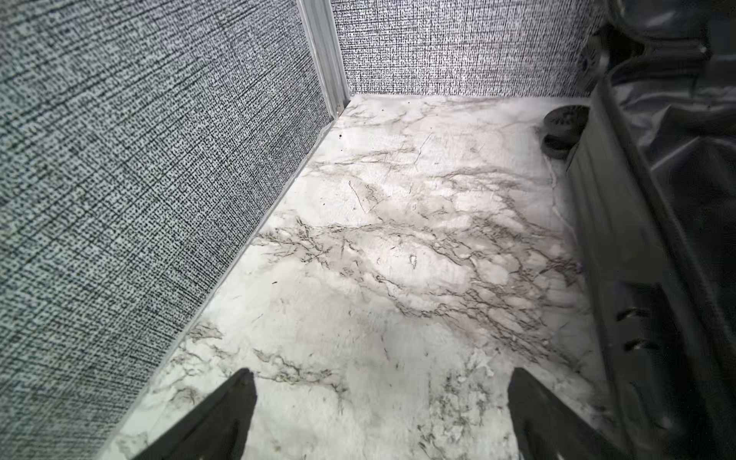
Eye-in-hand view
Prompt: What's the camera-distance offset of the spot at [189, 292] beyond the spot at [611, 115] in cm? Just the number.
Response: 13.3

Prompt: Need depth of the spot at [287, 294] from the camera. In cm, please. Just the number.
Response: 27.5

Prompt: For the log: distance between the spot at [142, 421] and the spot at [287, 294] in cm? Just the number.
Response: 15.1

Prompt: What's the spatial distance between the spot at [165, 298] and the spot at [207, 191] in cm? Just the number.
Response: 12.8

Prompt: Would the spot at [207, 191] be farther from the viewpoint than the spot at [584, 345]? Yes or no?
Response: yes

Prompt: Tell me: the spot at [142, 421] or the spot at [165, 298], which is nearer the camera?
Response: spot at [142, 421]

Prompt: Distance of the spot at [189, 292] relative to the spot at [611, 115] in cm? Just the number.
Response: 45.1

